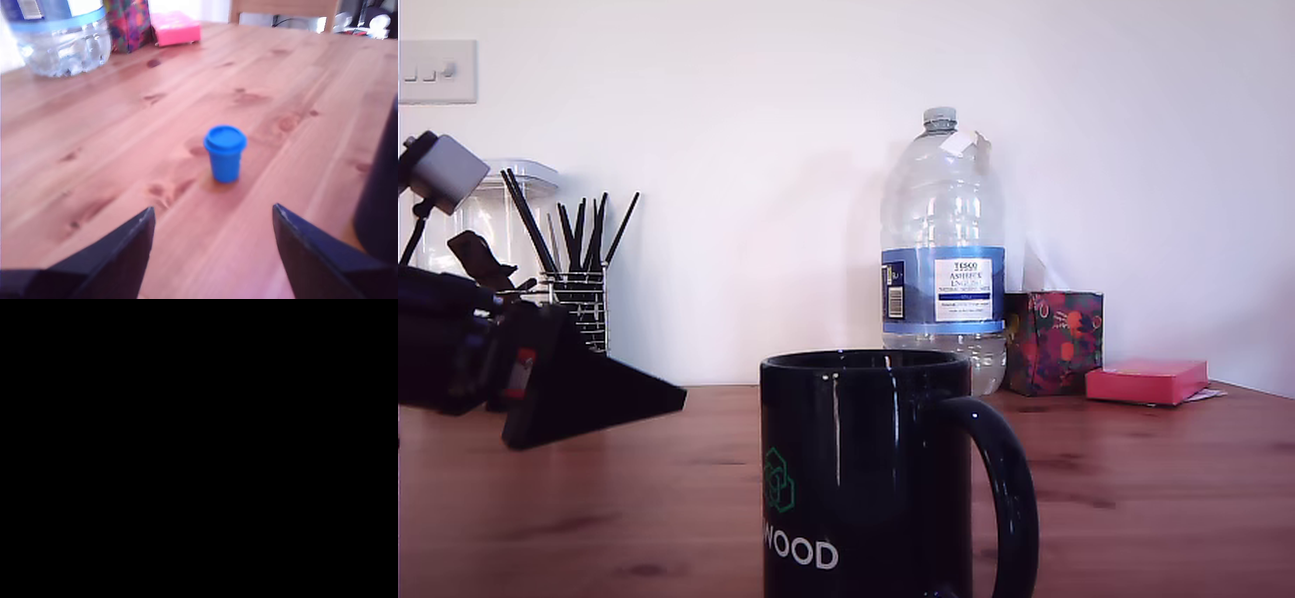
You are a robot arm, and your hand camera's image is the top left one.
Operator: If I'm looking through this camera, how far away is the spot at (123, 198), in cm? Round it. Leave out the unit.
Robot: 24
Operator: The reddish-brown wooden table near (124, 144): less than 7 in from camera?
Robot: No
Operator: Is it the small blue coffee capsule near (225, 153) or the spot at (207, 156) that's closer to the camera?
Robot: small blue coffee capsule near (225, 153)
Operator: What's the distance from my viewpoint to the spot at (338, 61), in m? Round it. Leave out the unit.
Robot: 0.46
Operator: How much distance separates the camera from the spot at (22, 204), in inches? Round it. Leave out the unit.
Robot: 10
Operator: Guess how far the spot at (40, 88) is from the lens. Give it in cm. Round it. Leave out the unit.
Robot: 44
